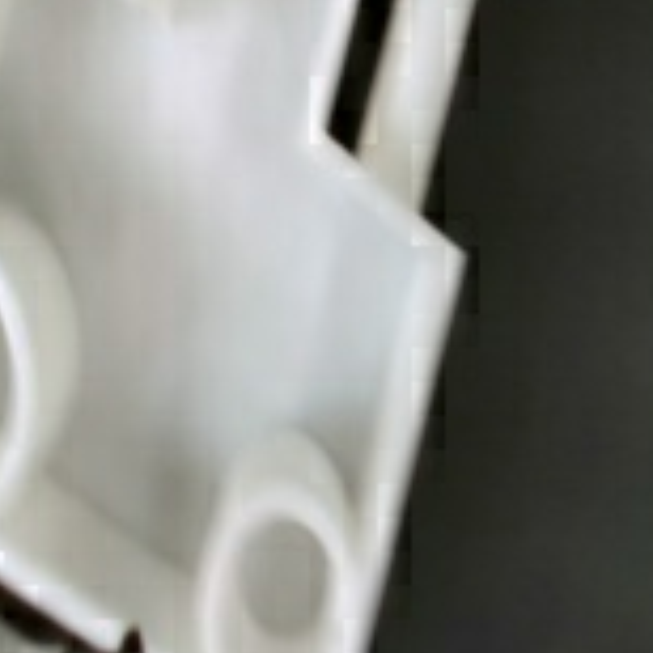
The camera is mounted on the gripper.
Q1. What's the distance from my viewpoint to pixel [417, 608] in meters? Roughly is fine.
A1. 0.17 m

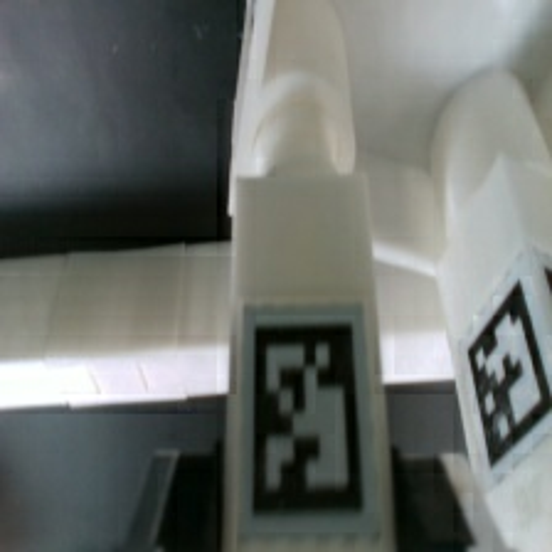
Q2. What's the distance from my viewpoint to pixel [444, 444] in meters? Roughly is fine.
A2. 0.25 m

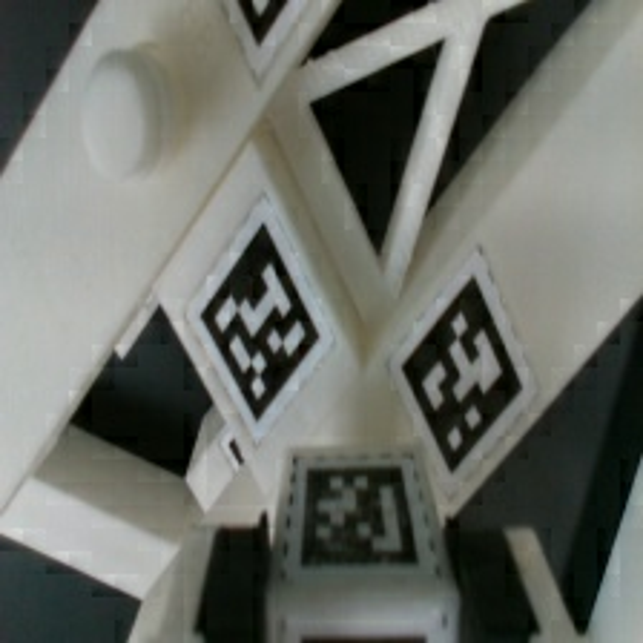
Q3. What's the distance from my viewpoint to pixel [33, 397] in meters? Roughly is fine.
A3. 0.11 m

